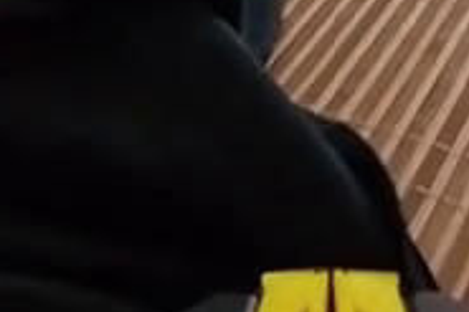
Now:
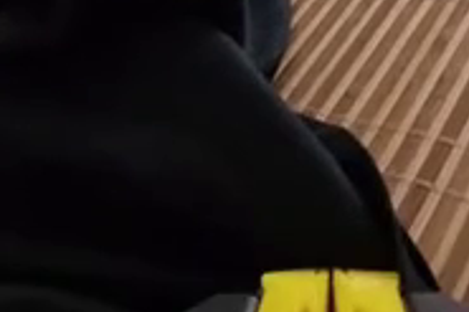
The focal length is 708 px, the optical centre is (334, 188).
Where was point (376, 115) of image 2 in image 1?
[370, 114]
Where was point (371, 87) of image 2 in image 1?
[365, 86]
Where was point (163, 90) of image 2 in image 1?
[161, 76]
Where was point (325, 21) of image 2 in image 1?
[318, 14]
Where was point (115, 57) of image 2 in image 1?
[111, 38]
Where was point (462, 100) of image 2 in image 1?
[458, 105]
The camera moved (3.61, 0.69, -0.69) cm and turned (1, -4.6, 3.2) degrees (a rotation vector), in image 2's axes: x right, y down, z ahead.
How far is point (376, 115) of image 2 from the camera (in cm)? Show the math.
Match in image 1: (370, 114)
Lens distortion: small
Corrected for the turn = (370, 114) rotated by (-1, 4.6, -3.2) degrees = (423, 122)
Disparity in x = 423 - 376 = 47 px
Pixels from centre = 423 - 334 = 89 px
Depth = (focal length × move right - pixels from centre × move ahead) / disparity = (708 × 3.61 - 89 × (-0.69)) / 47 = (2555.88 - (-61.41)) / 47 = 2617.29 / 47 = 55.7 cm
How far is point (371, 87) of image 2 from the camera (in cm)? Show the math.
Match in image 1: (365, 86)
Lens distortion: small
Corrected for the turn = (365, 86) rotated by (-1, 4.6, -3.2) degrees = (417, 95)
Disparity in x = 417 - 371 = 46 px
Pixels from centre = 417 - 334 = 83 px
Depth = (focal length × move right - pixels from centre × move ahead) / disparity = (708 × 3.61 - 83 × (-0.69)) / 46 = (2555.88 - (-57.27)) / 46 = 2613.15 / 46 = 56.8 cm
